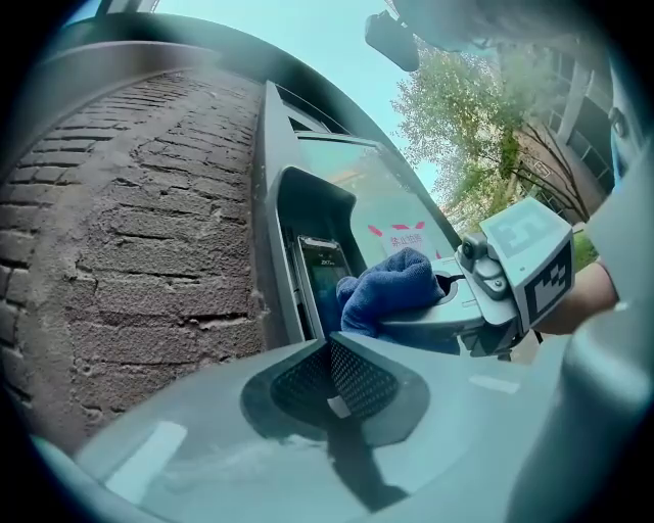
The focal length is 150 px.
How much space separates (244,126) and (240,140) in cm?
19.0

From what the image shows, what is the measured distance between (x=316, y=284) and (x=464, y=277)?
0.156 m

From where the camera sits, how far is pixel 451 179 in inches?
127.39

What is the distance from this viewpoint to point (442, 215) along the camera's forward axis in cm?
79.2

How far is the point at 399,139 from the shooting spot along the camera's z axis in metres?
2.712

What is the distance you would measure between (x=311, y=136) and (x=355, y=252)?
1.130 meters

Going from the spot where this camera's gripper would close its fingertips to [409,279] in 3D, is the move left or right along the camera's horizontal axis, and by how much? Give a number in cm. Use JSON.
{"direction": "right", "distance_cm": 5.4}

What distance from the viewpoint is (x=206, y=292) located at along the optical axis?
203 mm

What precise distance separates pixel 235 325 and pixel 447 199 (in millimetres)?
5337

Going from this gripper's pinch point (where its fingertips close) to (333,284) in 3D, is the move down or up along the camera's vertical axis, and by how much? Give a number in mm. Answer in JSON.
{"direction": "up", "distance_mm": 22}

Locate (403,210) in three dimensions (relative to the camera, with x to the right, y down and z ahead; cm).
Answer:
(37.9, -24.7, 74.4)

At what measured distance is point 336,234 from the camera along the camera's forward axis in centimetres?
26.7

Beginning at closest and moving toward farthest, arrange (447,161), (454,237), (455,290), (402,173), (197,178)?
(455,290), (197,178), (454,237), (402,173), (447,161)

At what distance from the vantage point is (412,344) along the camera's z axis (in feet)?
0.429

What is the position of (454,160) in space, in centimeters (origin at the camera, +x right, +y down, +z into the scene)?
(305.1, -240.3, 281.8)

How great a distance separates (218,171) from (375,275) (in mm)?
461

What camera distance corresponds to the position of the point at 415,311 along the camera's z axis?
0.128 meters

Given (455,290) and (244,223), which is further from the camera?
(244,223)

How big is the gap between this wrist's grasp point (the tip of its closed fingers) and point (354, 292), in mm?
49

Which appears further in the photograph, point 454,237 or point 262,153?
point 454,237

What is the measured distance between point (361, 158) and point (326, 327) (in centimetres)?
116.9

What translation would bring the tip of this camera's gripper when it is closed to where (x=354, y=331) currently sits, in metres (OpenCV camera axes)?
(0.015, 0.019, 0.032)

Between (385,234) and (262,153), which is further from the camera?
(385,234)

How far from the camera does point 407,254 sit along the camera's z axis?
127 mm

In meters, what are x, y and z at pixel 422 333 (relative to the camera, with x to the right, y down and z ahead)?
(0.083, 0.068, 0.119)

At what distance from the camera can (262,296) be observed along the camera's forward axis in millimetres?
208

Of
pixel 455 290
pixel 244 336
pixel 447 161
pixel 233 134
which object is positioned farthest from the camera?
pixel 447 161
